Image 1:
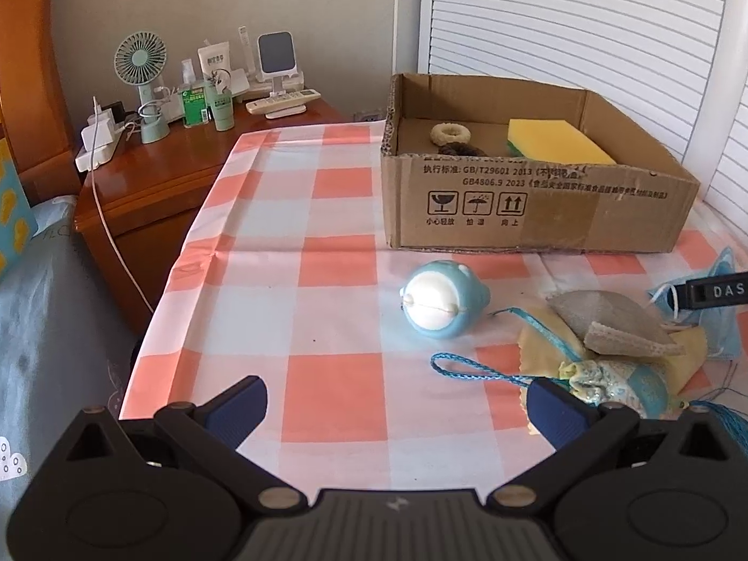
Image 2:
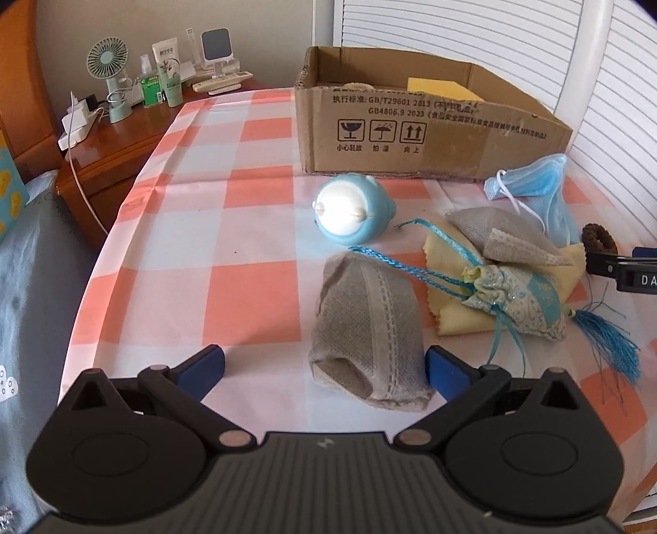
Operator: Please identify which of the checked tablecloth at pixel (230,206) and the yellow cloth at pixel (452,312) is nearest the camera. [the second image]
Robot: the yellow cloth
